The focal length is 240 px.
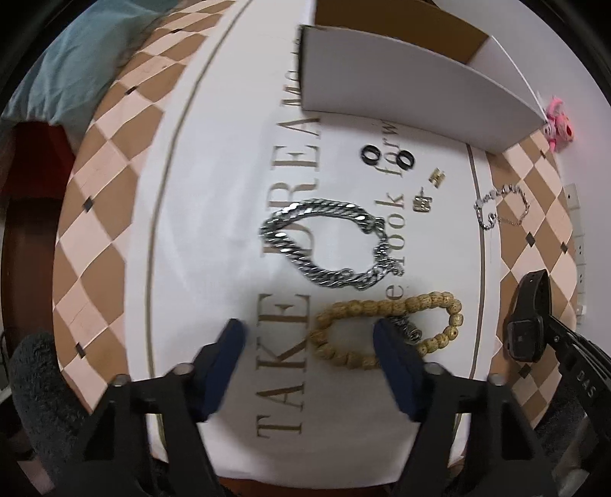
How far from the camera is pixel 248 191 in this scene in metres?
0.12

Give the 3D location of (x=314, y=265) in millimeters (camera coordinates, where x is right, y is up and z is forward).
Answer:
(3, -3, 122)

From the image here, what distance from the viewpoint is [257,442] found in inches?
4.30

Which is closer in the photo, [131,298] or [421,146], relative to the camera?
[131,298]

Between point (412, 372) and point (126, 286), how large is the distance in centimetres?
15.7

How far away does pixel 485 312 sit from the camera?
0.13m

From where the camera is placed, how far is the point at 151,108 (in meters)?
0.12

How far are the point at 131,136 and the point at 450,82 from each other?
0.23 metres

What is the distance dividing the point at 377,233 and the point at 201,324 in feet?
0.36

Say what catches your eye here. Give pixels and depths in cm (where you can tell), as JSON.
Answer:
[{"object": "thin silver bracelet", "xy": [500, 206]}, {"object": "wooden bead bracelet", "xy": [439, 301]}, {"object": "open white box", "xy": [401, 84]}, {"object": "white lettered mat", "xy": [214, 183], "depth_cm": 12.3}, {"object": "heavy silver chain bracelet", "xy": [328, 244]}]

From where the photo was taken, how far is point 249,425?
110mm

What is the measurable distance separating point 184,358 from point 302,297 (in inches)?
3.03

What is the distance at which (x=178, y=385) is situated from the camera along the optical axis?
0.06m

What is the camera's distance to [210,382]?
6.9cm

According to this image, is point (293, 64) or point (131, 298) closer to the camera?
point (131, 298)

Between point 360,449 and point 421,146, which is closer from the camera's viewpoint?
point 360,449

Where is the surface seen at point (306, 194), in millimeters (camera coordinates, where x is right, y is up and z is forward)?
(-1, 36, 125)

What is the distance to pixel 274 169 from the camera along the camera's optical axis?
126 millimetres
